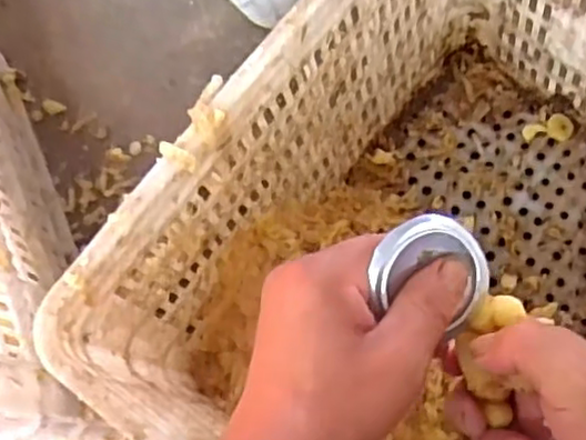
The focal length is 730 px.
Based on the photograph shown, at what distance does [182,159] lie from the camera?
1.813 feet

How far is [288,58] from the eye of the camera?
0.59 meters

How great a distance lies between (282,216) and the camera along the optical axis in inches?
28.46

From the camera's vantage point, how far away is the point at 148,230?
0.57m

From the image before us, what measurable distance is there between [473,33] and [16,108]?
52.5 centimetres

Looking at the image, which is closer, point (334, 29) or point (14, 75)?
point (334, 29)

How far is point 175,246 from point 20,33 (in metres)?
0.50

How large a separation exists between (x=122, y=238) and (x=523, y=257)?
0.42 meters

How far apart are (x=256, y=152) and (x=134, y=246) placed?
0.13 metres

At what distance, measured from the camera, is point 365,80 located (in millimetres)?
724

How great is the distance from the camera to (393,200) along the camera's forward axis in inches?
31.51

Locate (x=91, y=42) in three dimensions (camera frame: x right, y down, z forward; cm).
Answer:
(-23.2, -20.8, 95.9)

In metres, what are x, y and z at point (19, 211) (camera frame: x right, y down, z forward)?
(-0.259, -0.005, 0.778)

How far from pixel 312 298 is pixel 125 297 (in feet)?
1.11

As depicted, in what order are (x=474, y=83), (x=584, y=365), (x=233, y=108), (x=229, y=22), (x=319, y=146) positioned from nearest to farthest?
(x=584, y=365), (x=233, y=108), (x=319, y=146), (x=474, y=83), (x=229, y=22)

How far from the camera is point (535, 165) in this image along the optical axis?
2.582 ft

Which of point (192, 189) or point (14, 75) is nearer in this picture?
point (192, 189)

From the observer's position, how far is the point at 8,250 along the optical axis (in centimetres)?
68.9

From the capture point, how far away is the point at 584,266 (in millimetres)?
741

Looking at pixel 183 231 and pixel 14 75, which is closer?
pixel 183 231

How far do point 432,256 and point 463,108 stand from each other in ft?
1.75

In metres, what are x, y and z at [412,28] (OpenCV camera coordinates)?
(0.120, -0.188, 0.732)

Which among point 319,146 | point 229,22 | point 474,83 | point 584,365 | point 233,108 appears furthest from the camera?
point 229,22
